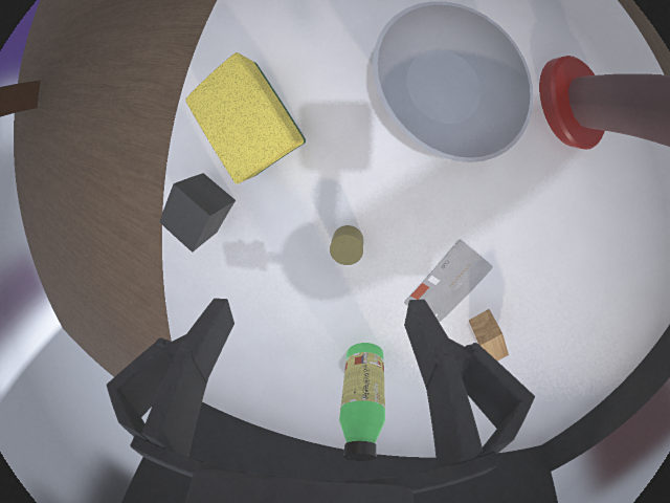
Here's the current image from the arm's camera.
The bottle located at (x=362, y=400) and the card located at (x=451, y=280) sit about 14.6 cm from each other.
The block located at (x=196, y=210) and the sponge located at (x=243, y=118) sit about 7.9 cm from each other.
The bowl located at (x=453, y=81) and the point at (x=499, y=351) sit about 26.5 cm from each other.
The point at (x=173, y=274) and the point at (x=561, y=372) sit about 68.8 cm from each other.
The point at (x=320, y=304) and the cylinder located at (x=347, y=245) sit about 8.7 cm from each other.
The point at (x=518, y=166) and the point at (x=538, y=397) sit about 51.4 cm from each other.
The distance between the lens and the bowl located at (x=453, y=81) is 13.8 cm.
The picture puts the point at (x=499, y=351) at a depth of 20.8 cm.
